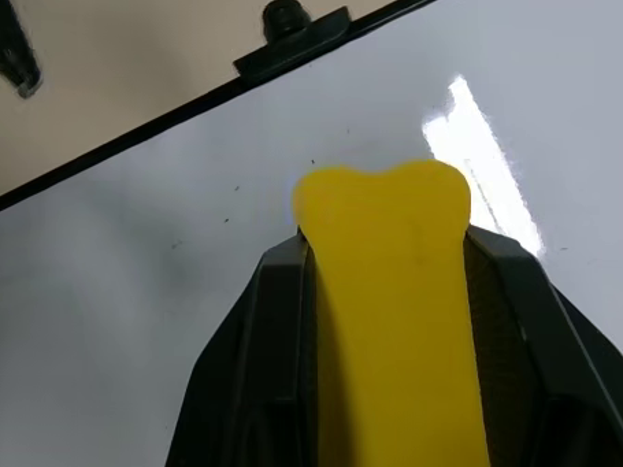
Which of the yellow eraser at (x=386, y=285) and the point at (x=8, y=354) is at the front, depth-wise?
The yellow eraser at (x=386, y=285)

how far away is the point at (x=484, y=389) from the camera in this shot
Give it in inches.
3 in

Can you tell me which is farther away, the point at (x=612, y=133) or the point at (x=466, y=437)?
The point at (x=612, y=133)

When you look at this photo, can you tell me which of the two, the point at (x=497, y=114) or the point at (x=573, y=443), is positioned farther away from the camera that took it?
The point at (x=497, y=114)

The point at (x=314, y=249) is how far from the camera? Give it in inches.
4 in

